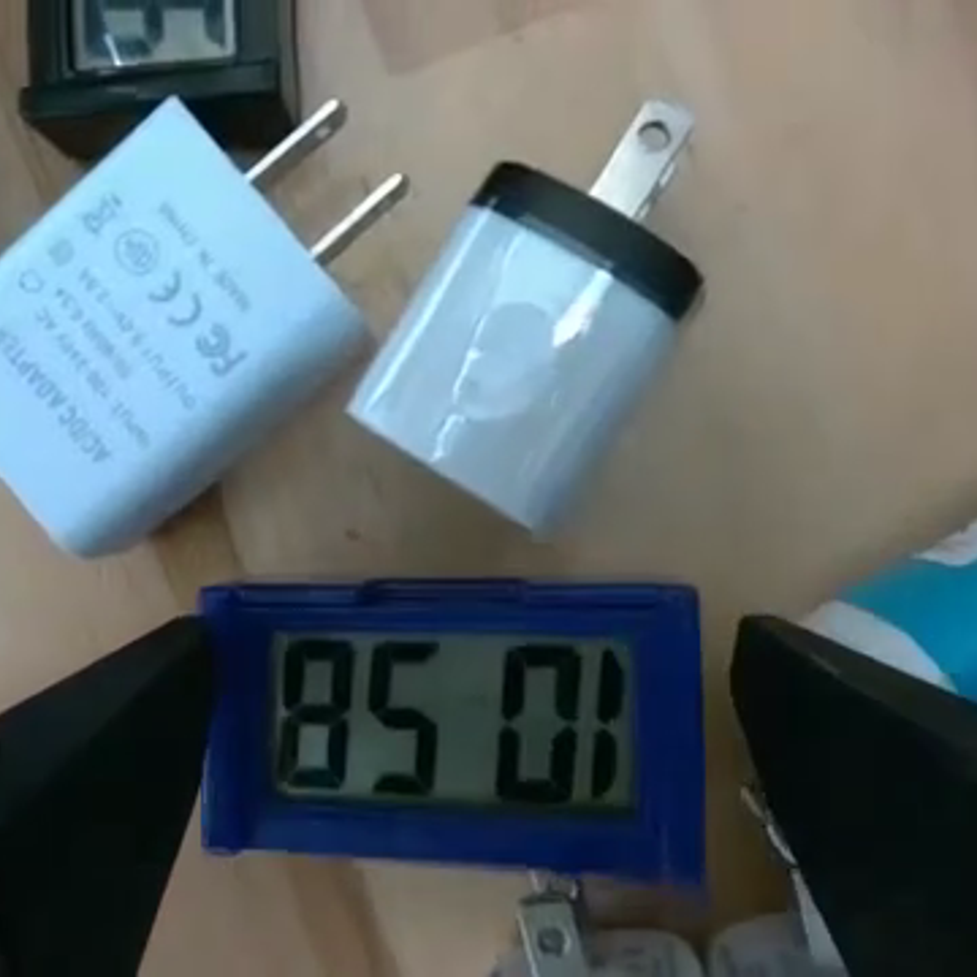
The distance separating the blue digital clock at (449, 731) from the fingertips is 1.2 cm.
